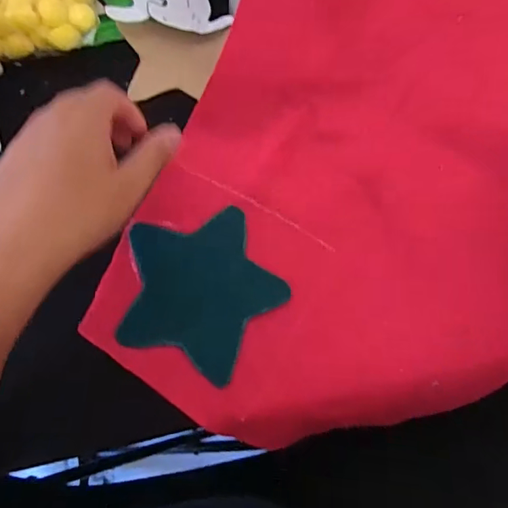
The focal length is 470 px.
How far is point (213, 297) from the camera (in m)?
0.33
